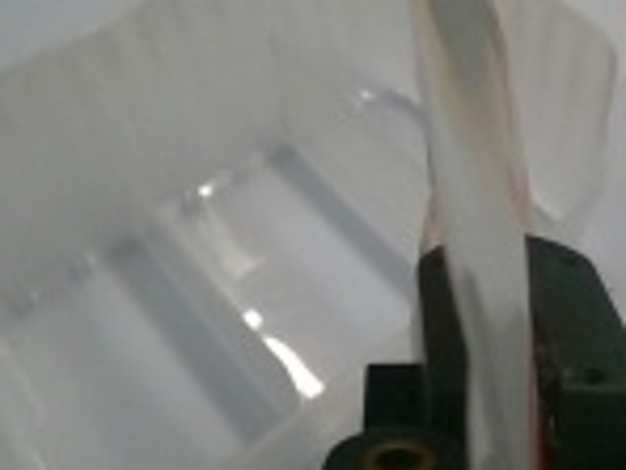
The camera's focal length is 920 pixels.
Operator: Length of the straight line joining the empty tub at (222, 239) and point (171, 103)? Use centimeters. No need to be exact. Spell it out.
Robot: Six centimetres.
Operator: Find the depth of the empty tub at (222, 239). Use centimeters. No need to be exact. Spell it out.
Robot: Thirty-eight centimetres.
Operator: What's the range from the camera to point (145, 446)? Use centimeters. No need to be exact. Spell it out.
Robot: Thirty-three centimetres.
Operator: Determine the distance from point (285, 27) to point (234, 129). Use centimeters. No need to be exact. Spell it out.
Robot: Five centimetres.
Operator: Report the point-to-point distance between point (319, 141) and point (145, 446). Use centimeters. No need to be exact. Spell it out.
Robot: Fourteen centimetres.
